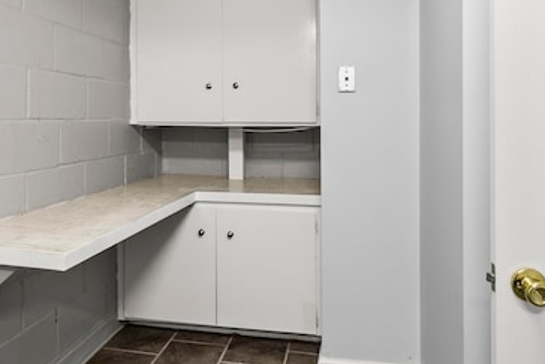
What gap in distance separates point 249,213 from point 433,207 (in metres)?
1.01

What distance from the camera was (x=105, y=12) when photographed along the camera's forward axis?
2515 mm

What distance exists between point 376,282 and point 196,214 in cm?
103

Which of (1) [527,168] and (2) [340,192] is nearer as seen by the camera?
(1) [527,168]

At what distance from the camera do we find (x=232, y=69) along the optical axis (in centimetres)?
270

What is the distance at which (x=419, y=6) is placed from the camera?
2.14 meters

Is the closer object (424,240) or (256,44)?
(424,240)

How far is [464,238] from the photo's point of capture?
1403 millimetres

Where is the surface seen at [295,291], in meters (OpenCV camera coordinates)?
(0.12, 0.59, 2.53)

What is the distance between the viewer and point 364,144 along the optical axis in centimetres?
221

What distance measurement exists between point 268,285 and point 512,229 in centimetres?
166

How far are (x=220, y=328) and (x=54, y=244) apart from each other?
1531 mm

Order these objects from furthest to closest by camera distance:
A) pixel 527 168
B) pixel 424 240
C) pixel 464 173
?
1. pixel 424 240
2. pixel 464 173
3. pixel 527 168

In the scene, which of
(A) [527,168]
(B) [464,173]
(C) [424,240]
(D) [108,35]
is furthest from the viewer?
(D) [108,35]

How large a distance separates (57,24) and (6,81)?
0.46 meters

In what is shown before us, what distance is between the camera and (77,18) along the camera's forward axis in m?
2.25

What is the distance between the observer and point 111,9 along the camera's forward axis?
2.58m

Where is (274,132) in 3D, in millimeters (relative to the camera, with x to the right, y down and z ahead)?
(10, -327, 3134)

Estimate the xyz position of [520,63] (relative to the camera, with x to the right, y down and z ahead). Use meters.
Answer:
(0.54, -0.26, 1.05)

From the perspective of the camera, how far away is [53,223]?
66.3 inches

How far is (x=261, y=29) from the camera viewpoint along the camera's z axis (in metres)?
2.65

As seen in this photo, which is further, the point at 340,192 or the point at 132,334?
the point at 132,334

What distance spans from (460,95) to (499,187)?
447mm
